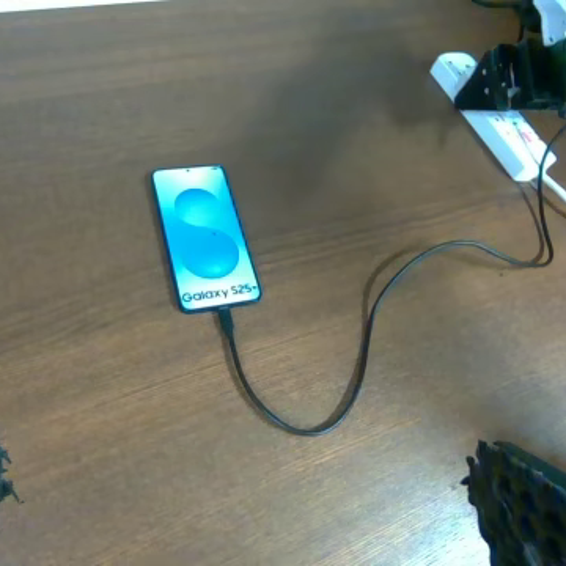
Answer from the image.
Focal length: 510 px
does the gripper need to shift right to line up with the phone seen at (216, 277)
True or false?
False.
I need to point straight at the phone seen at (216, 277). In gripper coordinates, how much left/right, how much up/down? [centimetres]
Go 2.7 cm to the left and 12.6 cm down.
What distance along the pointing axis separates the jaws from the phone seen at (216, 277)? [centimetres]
About 34.8 cm along the axis.
